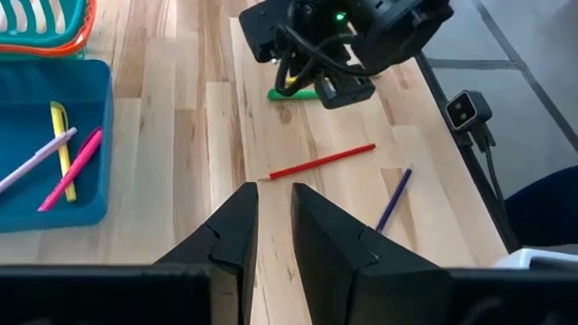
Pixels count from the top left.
Question: Depth estimate for the pink marker at pixel (88, 148), please.
[1] 15.6 inches
[2] 74.4 inches
[3] 34.1 inches
[4] 162.4 inches
Answer: 1

Question: depth from camera for the lilac pen at pixel (50, 148)
[1] 6.8 inches
[2] 15.0 inches
Answer: 2

Question: In order to align with the lilac pen at pixel (50, 148), should the arm translate left or right?
[1] left
[2] right
Answer: 1

Question: Would you need to slide right to line up with the pink marker at pixel (88, 148)?
[1] Yes
[2] No
Answer: 2

